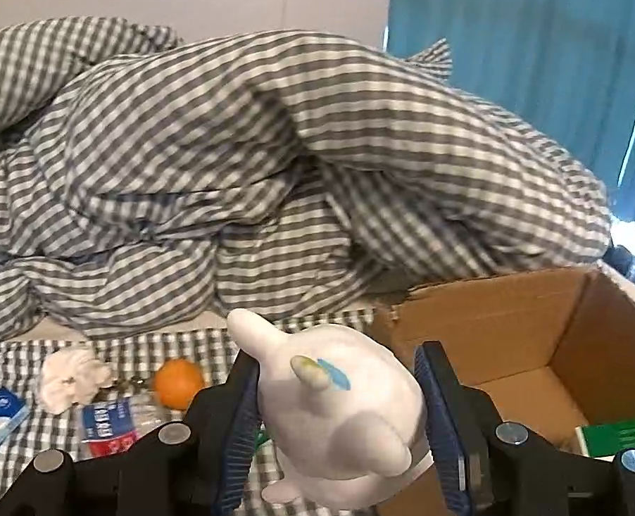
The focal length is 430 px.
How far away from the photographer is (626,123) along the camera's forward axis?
1.78 meters

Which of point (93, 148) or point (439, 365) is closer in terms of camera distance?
point (439, 365)

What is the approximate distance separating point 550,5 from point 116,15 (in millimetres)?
1592

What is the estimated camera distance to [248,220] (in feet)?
1.63

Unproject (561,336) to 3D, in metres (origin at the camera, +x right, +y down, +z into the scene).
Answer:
(0.281, 0.094, 0.443)

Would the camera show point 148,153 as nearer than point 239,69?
No

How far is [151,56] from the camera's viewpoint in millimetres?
410

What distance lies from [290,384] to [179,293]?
433 mm

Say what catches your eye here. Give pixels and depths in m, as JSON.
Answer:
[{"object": "white toy", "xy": [339, 426], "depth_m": 0.092}, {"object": "box", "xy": [602, 323], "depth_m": 0.380}]

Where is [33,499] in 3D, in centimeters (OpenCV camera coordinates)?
(-4.9, 4.1, 5.3)

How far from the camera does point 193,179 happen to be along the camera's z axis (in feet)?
1.49

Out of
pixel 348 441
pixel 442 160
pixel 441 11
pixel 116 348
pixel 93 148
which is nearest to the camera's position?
pixel 348 441

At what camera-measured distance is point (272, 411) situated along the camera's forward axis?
0.10m

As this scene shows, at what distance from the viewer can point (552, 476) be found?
0.194 feet

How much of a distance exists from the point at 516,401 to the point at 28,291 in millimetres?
599

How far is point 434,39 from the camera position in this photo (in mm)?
1347

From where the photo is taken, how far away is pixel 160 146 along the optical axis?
0.42 m

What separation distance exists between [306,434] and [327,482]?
24 millimetres
